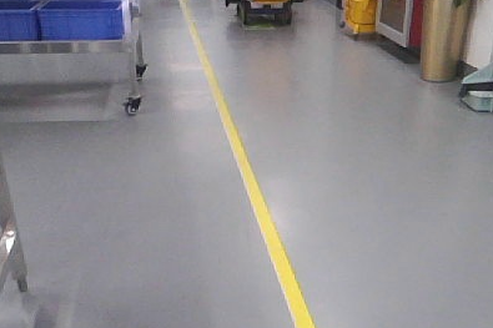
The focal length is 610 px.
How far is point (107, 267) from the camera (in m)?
2.023
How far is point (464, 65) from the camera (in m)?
4.170
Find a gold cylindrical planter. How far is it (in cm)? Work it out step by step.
Location: (443, 19)
Endpoints: (422, 37), (464, 39)
Span in pixels = √((464 - 422)² + (39 - 37)²) = 42 px
Physical span ≈ 26.5 cm
Distance = focal length · physical span / span in pixels = 610 · 26.5 / 42 = 384.9 cm
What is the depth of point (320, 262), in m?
2.073
